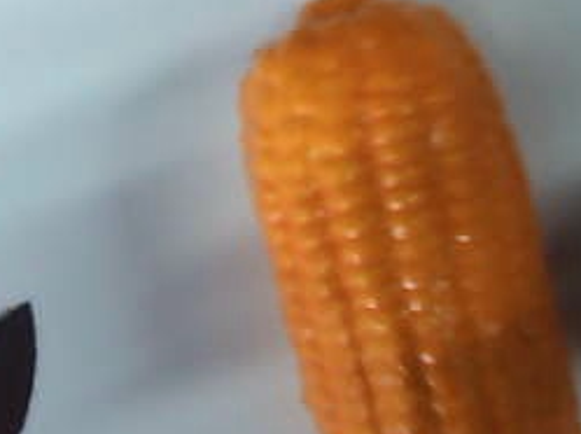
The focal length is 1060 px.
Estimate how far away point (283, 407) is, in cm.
22.8
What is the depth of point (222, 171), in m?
0.237
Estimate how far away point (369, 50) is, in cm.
18.9
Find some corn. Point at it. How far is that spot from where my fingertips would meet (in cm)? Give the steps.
Where the fingertips would meet: pixel (397, 338), depth ≈ 13.3 cm
Corn: pixel (388, 176), depth ≈ 18.3 cm
Ahead = object depth - fingertip depth = 18.3 - 13.3 = 5.0 cm
Right of the fingertips ≈ -0.2 cm
Down from the fingertips ≈ -1.8 cm
Distance = √(ahead² + right² + down²) = √(5.0² + (-0.2)² + (-1.8)²) = 5.3 cm
